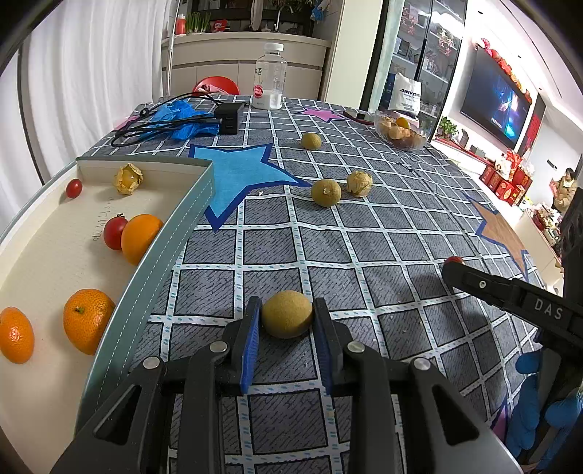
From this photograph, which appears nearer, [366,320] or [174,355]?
[174,355]

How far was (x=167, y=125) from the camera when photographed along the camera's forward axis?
0.26 metres

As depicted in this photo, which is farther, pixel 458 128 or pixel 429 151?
pixel 458 128

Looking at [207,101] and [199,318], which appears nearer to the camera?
[199,318]

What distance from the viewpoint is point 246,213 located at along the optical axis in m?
0.18

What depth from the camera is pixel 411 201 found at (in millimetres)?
239

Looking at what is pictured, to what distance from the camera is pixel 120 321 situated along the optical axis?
82mm

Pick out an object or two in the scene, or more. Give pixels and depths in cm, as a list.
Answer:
- round tan longan (287,319): 10.4 cm
- plastic bottle (270,77): 36.7 cm
- blue glove (182,114): 28.5 cm
- black charger (230,119): 27.9 cm
- husked physalis (128,179): 16.7 cm

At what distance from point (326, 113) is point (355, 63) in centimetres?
113.4

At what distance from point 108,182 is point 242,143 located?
182 millimetres

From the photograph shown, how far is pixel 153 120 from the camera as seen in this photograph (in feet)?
0.94

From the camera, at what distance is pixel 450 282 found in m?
0.14

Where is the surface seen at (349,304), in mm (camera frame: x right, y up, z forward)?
(41, -36, 138)

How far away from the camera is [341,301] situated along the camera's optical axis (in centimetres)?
13.9

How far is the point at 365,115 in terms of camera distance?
49.3cm

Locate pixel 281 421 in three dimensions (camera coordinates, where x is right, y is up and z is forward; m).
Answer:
(-0.002, -0.086, 0.087)

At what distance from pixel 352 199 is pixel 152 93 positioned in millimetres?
1591

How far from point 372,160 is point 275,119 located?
199 mm
